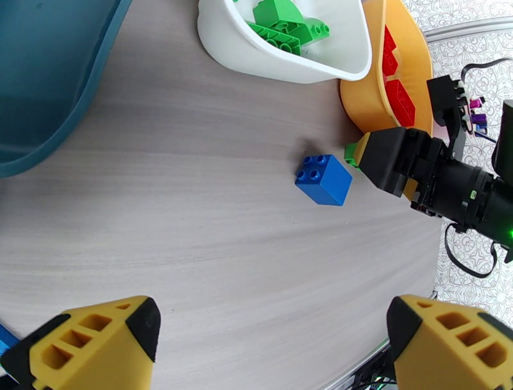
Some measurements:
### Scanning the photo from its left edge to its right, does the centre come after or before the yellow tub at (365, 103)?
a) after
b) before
b)

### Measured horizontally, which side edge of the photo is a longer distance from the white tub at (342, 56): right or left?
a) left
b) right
a)

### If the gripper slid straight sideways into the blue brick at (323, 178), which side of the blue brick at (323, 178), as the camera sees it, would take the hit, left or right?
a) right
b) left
b)

